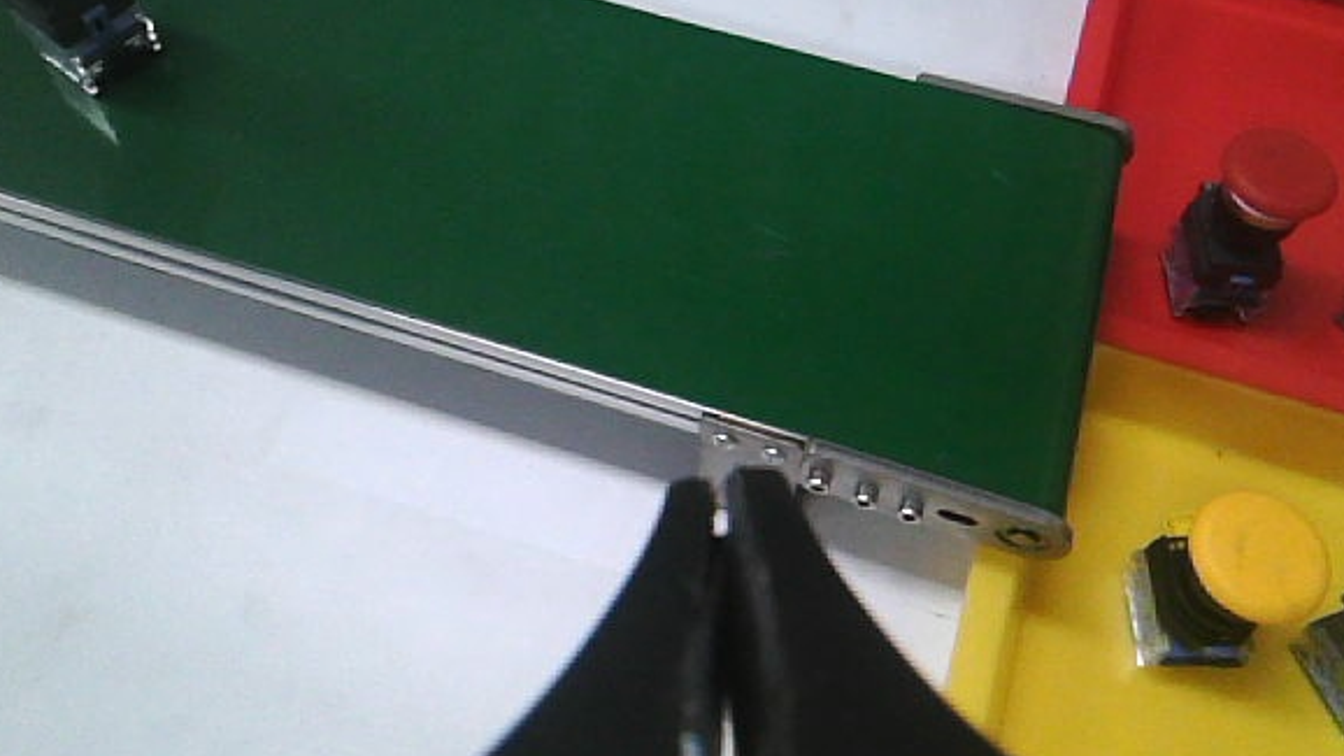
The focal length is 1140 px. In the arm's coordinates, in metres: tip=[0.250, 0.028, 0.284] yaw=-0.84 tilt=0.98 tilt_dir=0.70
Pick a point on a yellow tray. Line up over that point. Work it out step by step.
Yellow tray: pixel (1159, 750)
Going straight down, the gripper lands: below the image
Gap right in the image ~ 0.136 m
Gap up in the image ~ 0.038 m
Image right, in the arm's axes = (cos(yaw), sin(yaw)) = (cos(-0.84), sin(-0.84)) = (0.667, -0.745)
Image up, in the arm's axes = (-sin(yaw), cos(yaw)) = (0.745, 0.667)
Move = gap right * image right + gap up * image up = 0.136 * (0.667, -0.745) + 0.038 * (0.745, 0.667) = (0.119, -0.076) m
Goal = tip + move = (0.250, 0.028) + (0.119, -0.076) = (0.369, -0.048) m
Distance to move = sqrt(0.119**2 + (-0.076)**2) = 0.141 m
Lined up before moving (within 0.02 m)? 0.141 >= 0.02, so no
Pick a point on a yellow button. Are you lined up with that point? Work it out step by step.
Yellow button: pixel (1256, 557)
Going straight down, the gripper lands: below the image
Gap right in the image ~ 0.147 m
Gap up in the image ~ 0.071 m
Image right, in the arm's axes = (cos(yaw), sin(yaw)) = (cos(-0.84), sin(-0.84)) = (0.667, -0.745)
Image up, in the arm's axes = (-sin(yaw), cos(yaw)) = (0.745, 0.667)
Move = gap right * image right + gap up * image up = 0.147 * (0.667, -0.745) + 0.071 * (0.745, 0.667) = (0.151, -0.062) m
Goal = tip + move = (0.250, 0.028) + (0.151, -0.062) = (0.401, -0.034) m
Distance to move = sqrt(0.151**2 + (-0.062)**2) = 0.163 m
Lined up (within 0.02 m)? 0.163 >= 0.02, so no
